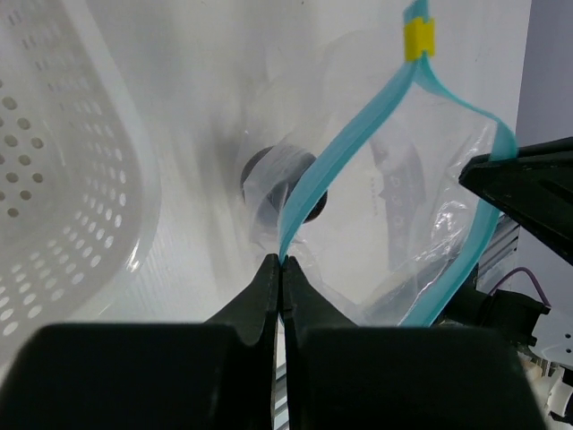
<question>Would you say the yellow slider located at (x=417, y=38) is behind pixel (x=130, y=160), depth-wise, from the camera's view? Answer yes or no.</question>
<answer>No.</answer>
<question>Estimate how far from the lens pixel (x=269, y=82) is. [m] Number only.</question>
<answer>0.30</answer>
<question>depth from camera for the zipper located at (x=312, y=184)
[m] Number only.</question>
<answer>0.14</answer>
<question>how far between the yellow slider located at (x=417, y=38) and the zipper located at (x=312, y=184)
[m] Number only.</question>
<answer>0.07</answer>
